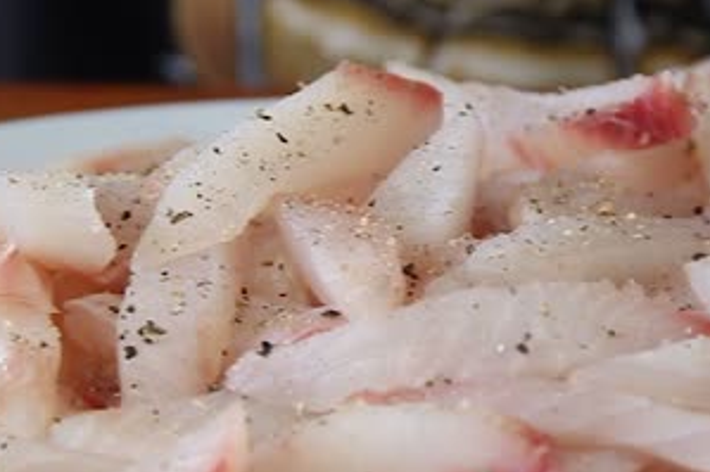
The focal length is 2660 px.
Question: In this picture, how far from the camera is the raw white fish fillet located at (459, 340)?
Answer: The camera is 0.46 m from the raw white fish fillet located at (459, 340).

